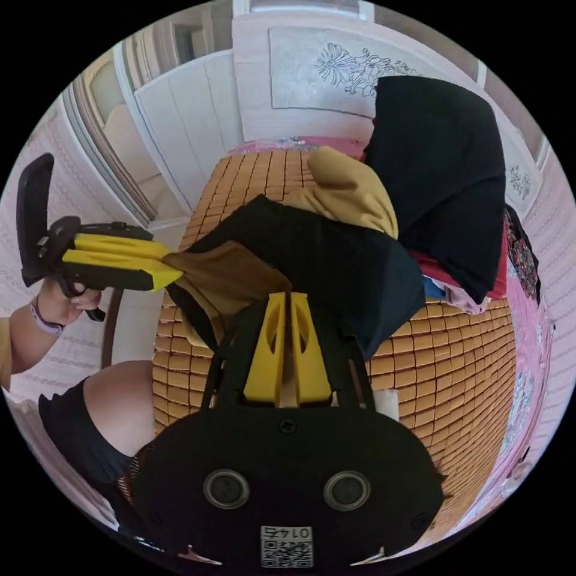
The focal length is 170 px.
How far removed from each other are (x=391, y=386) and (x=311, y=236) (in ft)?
0.817

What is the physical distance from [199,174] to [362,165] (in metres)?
0.979

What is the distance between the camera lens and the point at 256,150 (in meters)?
0.414

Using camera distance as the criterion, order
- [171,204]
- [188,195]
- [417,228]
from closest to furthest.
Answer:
1. [417,228]
2. [188,195]
3. [171,204]

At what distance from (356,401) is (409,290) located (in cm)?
17.4

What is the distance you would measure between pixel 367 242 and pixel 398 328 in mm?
118

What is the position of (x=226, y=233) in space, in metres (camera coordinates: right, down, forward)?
(-0.104, -0.101, 0.258)

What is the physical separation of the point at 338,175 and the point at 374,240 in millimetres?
105

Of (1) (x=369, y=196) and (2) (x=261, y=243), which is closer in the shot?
(1) (x=369, y=196)

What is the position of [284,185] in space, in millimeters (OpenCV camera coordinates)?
(-10, -243, 332)

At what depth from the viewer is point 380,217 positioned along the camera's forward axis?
0.165 metres

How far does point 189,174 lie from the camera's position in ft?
2.364

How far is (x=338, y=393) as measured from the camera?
0.058 meters

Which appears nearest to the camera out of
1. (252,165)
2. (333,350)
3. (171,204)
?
(333,350)

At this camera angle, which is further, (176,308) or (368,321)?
(176,308)

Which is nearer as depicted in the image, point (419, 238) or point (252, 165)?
point (419, 238)

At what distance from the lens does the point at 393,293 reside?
0.169 metres

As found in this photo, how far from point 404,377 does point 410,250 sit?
7.32 inches

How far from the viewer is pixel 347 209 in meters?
0.191

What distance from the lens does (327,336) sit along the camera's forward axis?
8.1 cm

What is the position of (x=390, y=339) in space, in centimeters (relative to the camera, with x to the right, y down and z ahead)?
(15.4, 6.9, 22.4)

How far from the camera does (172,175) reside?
70.3 cm

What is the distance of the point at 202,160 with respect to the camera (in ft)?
2.146
